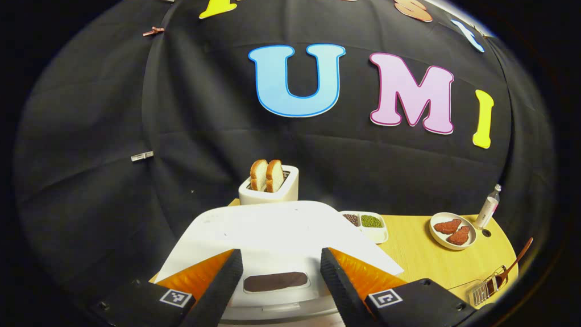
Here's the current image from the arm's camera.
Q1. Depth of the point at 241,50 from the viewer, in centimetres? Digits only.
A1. 52.9

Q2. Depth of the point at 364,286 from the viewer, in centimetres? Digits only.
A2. 7.9

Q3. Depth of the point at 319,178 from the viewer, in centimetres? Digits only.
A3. 63.9

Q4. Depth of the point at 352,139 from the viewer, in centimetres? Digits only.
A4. 57.6

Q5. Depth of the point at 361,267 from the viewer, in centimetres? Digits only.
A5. 10.5

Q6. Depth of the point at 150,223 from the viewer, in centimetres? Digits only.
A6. 60.8

